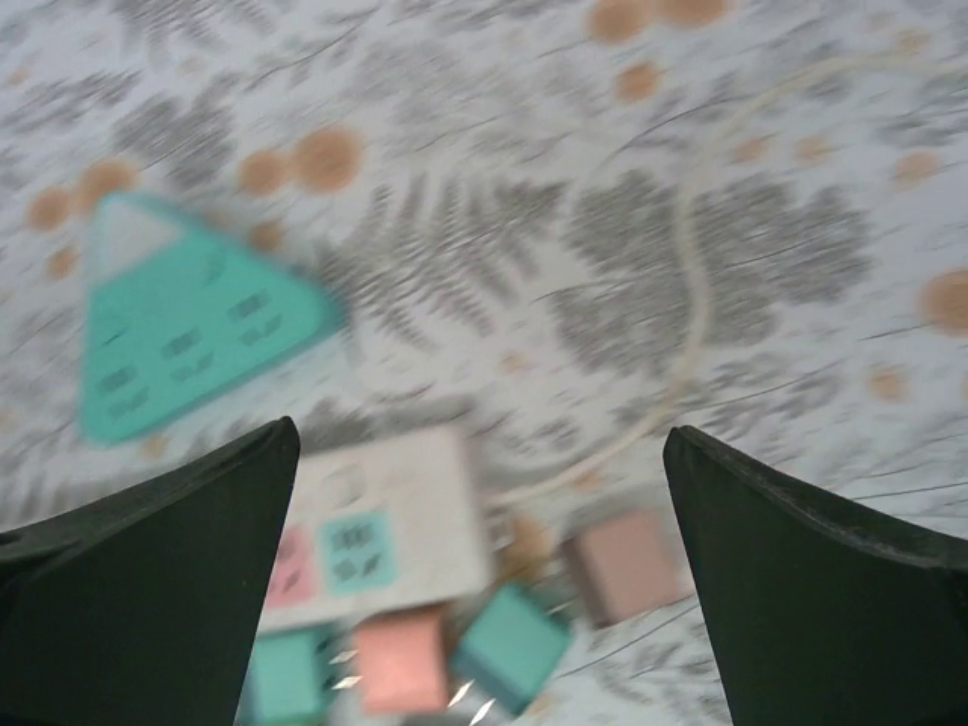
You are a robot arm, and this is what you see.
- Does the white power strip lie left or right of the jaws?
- Left.
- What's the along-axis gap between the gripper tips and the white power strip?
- 36 mm.
